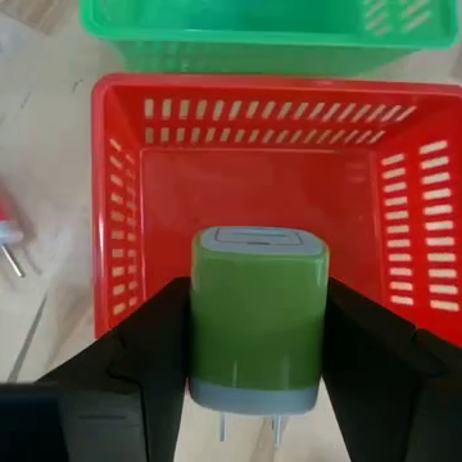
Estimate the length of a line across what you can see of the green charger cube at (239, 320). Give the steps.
Physical size: about 2.7 cm
Edges: (192, 319), (322, 322)
Apparent size = sqrt((322 - 192)^2 + (322 - 319)^2) = 130 px
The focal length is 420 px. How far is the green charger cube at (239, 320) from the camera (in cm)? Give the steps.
Depth = focal length * physical size / apparent size = 420 * 2.7 / 130 = 8.7 cm
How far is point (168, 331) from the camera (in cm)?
7.7
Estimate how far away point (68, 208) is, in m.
0.20
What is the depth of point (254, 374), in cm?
8.6
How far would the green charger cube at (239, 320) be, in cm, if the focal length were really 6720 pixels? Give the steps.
Depth = focal length * physical size / apparent size = 6720 * 2.7 / 130 = 139.6 cm
